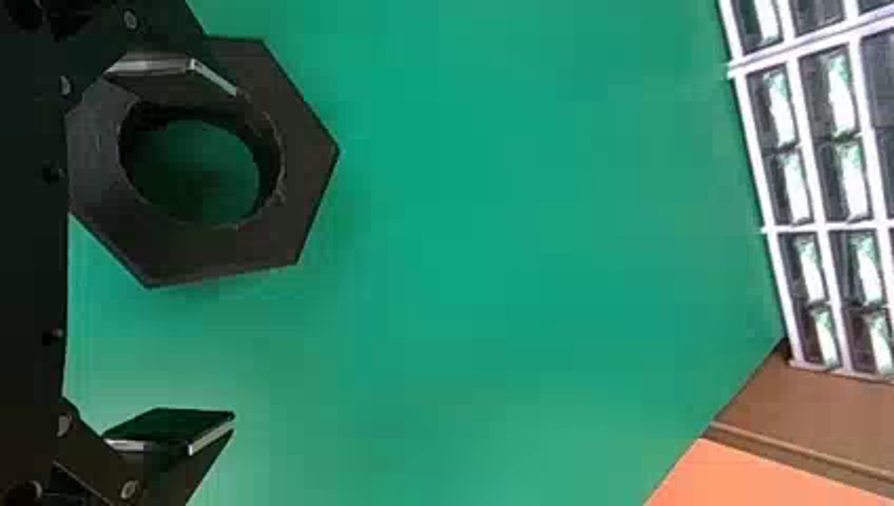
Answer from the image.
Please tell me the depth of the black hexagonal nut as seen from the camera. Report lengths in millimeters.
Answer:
177 mm
